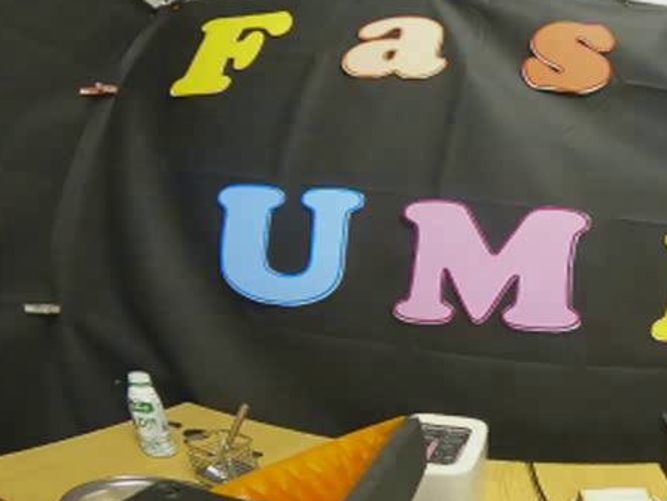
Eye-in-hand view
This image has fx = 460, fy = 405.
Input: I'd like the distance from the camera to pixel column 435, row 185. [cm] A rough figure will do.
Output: 88
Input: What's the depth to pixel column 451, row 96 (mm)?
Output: 879
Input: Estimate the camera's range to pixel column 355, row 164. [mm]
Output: 956
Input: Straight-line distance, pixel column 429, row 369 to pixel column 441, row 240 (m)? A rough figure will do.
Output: 0.29
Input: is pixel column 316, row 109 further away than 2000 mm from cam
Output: nope
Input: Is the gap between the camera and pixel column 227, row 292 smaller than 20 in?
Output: nope
